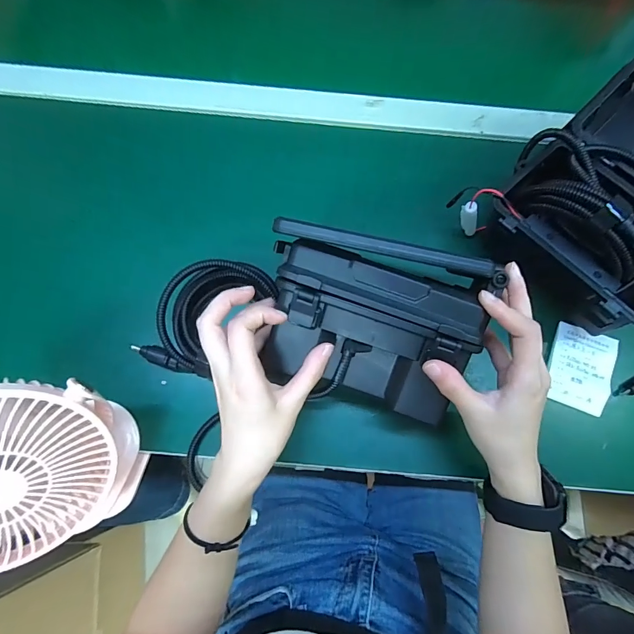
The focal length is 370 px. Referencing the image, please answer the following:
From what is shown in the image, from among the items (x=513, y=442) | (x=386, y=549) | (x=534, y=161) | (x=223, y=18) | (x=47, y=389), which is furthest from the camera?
(x=223, y=18)

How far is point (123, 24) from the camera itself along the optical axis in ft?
2.852

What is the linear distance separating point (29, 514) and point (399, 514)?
424mm

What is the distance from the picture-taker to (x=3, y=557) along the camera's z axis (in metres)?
0.293

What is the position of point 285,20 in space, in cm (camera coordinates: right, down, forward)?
(-6.9, -69.6, 96.1)

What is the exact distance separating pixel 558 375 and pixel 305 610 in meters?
0.371

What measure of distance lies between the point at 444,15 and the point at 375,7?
0.171 metres

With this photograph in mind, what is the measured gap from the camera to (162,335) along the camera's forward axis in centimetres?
37.3

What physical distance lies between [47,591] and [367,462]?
1.971 feet

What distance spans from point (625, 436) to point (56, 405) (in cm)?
53.1

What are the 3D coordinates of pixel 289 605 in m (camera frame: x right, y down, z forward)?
(-0.029, 0.318, 0.388)

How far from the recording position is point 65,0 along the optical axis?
2.668 ft

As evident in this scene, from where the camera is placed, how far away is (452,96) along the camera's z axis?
1032 millimetres

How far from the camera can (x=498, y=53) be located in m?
0.948

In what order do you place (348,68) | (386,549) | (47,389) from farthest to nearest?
(348,68) > (386,549) > (47,389)

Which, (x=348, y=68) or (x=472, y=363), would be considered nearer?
(x=472, y=363)

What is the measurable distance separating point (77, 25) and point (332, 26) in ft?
1.843

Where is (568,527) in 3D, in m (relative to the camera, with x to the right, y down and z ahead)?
(0.686, 0.576, 0.927)

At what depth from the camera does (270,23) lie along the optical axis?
0.954 meters

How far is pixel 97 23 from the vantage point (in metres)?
0.861

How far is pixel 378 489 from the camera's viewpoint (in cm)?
56.3

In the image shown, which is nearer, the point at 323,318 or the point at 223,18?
the point at 323,318

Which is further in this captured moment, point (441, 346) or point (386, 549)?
point (386, 549)
